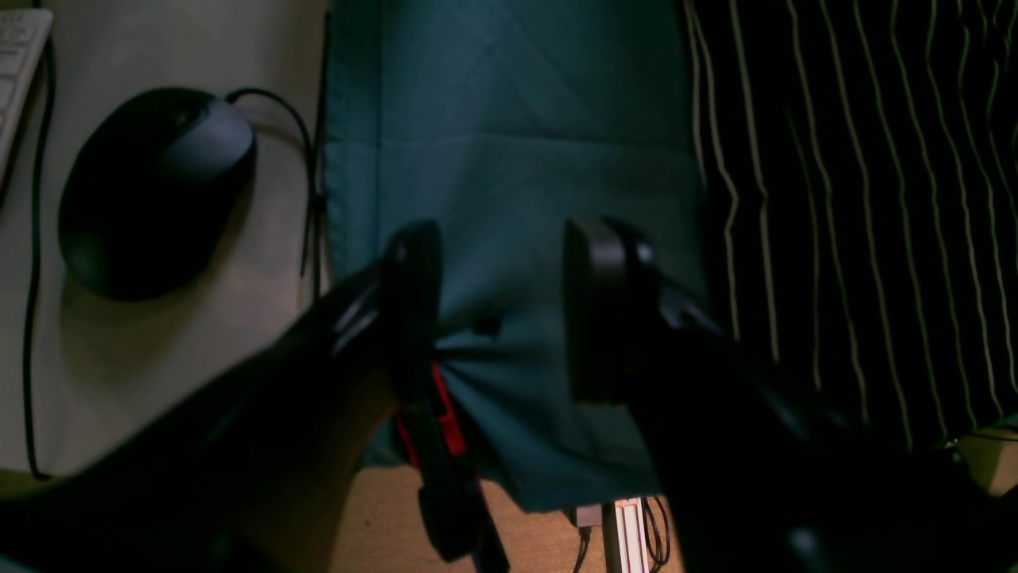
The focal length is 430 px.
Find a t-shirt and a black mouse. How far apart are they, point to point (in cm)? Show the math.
T-shirt: at (860, 198), depth ≈ 26.9 cm
Black mouse: at (153, 192), depth ≈ 20.0 cm
Gap across the image ≈ 38.5 cm
Depth gap = 26.9 - 20.0 = 6.9 cm
Total distance = √(gap across the image² + depth gap²) = √(38.5² + 6.9²) = 39.1 cm
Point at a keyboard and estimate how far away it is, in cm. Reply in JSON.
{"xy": [20, 65], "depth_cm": 21.7}
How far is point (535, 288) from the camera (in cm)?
24.2
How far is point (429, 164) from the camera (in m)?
0.239
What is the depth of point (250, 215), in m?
0.228
